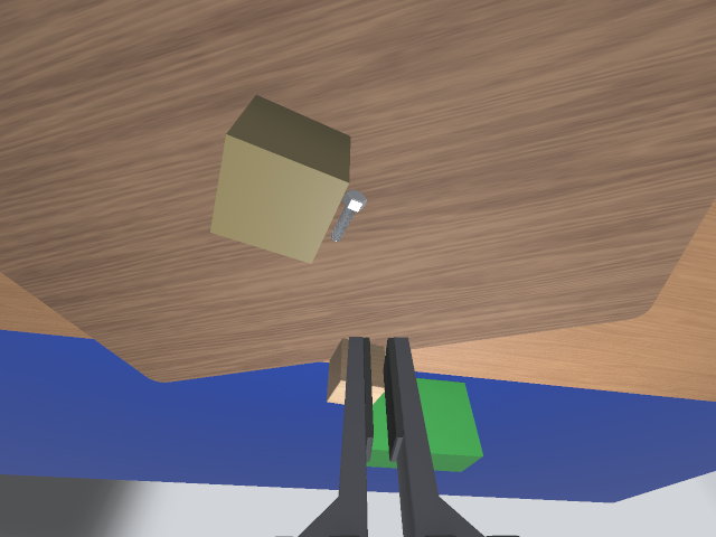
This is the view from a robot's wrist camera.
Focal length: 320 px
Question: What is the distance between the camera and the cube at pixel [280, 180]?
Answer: Estimated at 5.7 inches.

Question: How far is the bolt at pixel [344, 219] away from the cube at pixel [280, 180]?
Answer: ~2.9 inches

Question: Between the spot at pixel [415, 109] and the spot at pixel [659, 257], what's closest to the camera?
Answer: The spot at pixel [415, 109].

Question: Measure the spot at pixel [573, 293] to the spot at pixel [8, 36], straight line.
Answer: approx 15.5 inches

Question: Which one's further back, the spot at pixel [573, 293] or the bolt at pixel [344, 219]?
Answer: The spot at pixel [573, 293], I'd say.

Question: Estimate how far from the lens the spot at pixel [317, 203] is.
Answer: It's 6.0 inches away.

